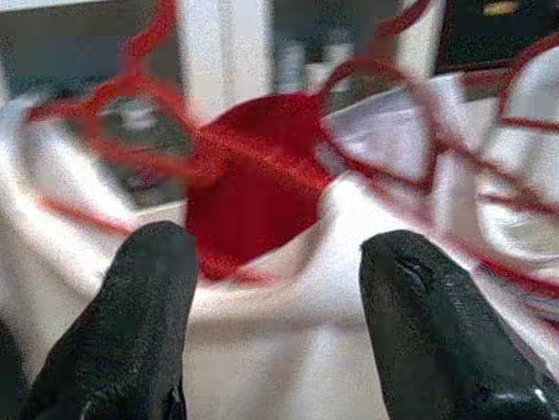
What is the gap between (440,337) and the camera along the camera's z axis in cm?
6.8

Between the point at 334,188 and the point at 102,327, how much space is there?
10.0 cm

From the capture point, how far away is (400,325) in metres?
0.079

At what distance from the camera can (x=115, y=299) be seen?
0.070 metres

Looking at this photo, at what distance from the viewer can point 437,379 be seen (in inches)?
2.64

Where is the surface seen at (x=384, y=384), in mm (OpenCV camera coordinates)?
(18, 31, 91)

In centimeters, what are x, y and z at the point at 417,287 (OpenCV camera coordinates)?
(2.0, 1.2, 7.7)

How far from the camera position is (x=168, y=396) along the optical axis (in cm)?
7.2

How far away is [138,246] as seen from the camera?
0.084 metres

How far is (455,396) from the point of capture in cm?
6.3

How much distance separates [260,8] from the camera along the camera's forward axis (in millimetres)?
741

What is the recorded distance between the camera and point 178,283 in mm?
80

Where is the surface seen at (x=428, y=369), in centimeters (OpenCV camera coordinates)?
(2.0, 2.1, 6.9)
